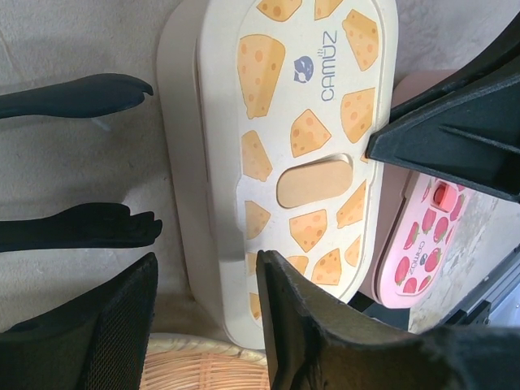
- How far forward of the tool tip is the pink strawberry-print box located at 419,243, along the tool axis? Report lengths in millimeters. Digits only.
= 69
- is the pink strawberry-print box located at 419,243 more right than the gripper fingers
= Yes
